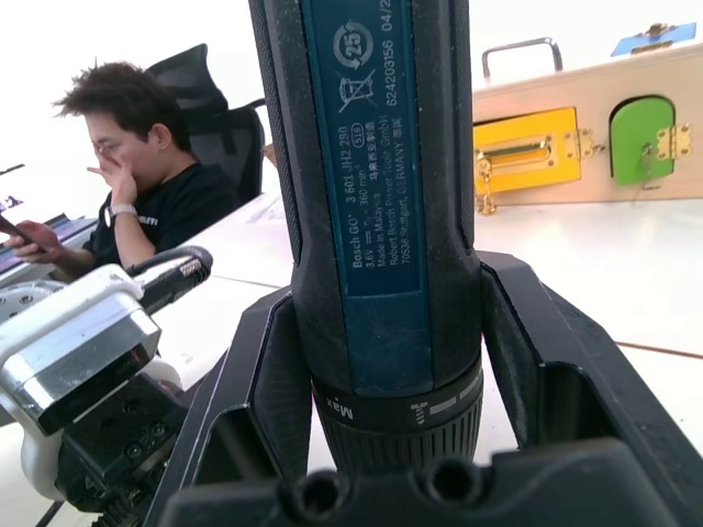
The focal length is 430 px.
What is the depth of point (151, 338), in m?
0.127
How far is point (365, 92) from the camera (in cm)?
6.2
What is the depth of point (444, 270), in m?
0.072
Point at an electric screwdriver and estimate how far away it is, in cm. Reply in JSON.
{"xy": [367, 77], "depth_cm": 6.2}
